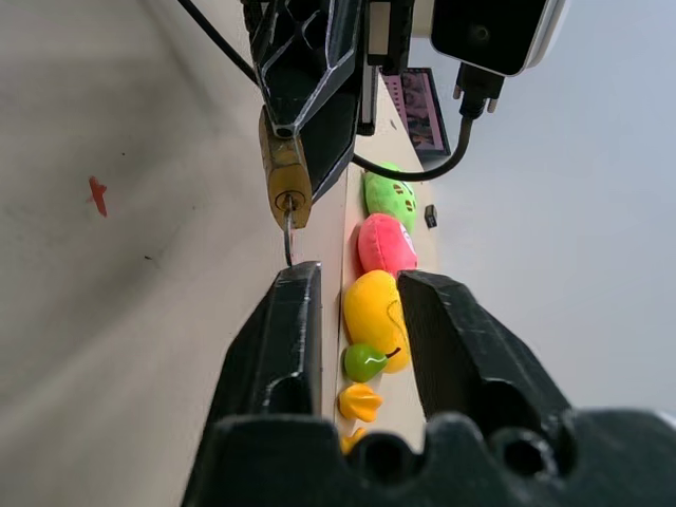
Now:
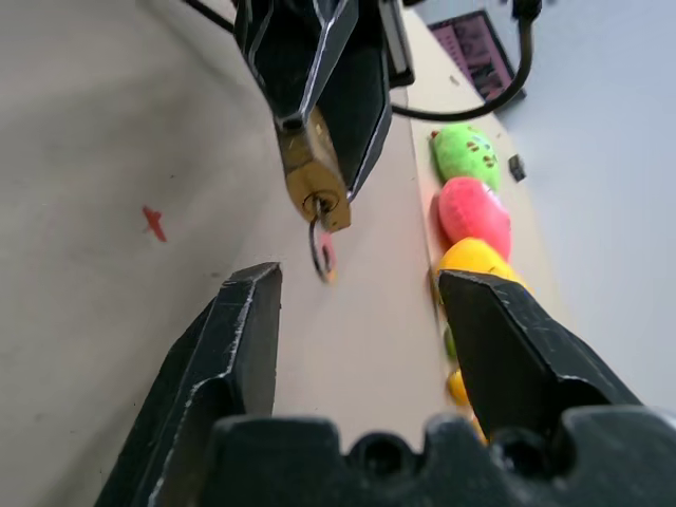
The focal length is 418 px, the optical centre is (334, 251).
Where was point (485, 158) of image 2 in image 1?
[406, 202]
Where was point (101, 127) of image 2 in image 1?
[65, 94]
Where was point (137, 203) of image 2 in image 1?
[86, 173]
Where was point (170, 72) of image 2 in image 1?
[140, 57]
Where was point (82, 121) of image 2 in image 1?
[47, 84]
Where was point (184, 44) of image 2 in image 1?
[158, 34]
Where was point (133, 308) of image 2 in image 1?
[64, 274]
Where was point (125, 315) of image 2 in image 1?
[55, 278]
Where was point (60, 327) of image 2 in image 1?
out of view
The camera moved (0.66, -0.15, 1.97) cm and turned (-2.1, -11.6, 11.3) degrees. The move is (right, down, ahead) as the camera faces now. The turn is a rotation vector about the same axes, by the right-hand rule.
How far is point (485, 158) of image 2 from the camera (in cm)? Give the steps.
Match in image 1: (406, 202)
Lens distortion: small
Without the rotation = (406, 202) rotated by (2.1, 11.6, -11.3) degrees = (484, 161)
Disparity in y = 161 - 158 = 3 px, too small to triangulate
Estimated depth ≈ 41.5 cm
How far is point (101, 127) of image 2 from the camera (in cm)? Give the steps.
Match in image 1: (65, 94)
Lens distortion: small
Without the rotation = (65, 94) rotated by (2.1, 11.6, -11.3) degrees = (146, 137)
Disparity in x = 146 - 101 = 45 px
Pixels from centre = 146 - 334 = -188 px
Depth = (focal length * move right - pixels from centre * move ahead) / disparity = (418 * 0.66 - (-188) * 1.97) / 45 = (275.88 - (-370.36)) / 45 = 646.24 / 45 = 14.4 cm
